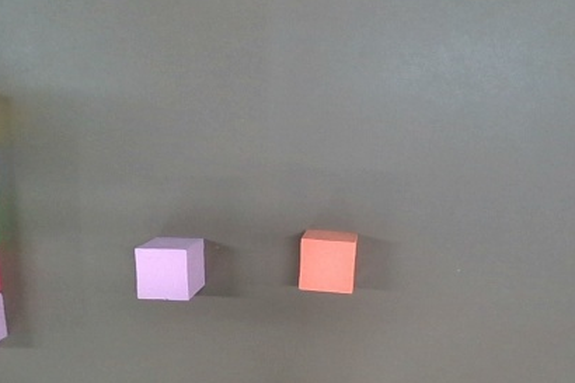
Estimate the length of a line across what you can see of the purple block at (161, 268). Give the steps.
True size ≈ 7.6 cm
Edges: (136, 268), (204, 268)
Size in pixels = 204 − 136 = 68 px
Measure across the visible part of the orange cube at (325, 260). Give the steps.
True size ≈ 6.0 cm
Edges: (301, 259), (354, 263)
Size in pixels = √((354 − 301)² + (263 − 259)²) = 53 px
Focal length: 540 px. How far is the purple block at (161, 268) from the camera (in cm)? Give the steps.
Depth = focal length × true size / size in pixels = 540 × 7.6 / 68 = 60.4 cm
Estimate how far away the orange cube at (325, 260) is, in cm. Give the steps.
Depth = focal length × true size / size in pixels = 540 × 6.0 / 53 = 61.1 cm
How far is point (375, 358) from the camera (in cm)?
69.3
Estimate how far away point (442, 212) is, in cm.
65.4
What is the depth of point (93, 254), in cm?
67.8
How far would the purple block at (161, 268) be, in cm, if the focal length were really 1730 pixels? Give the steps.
Depth = focal length × true size / size in pixels = 1730 × 7.6 / 68 = 193.4 cm
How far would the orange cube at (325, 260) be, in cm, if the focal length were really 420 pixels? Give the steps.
Depth = focal length × true size / size in pixels = 420 × 6.0 / 53 = 47.5 cm
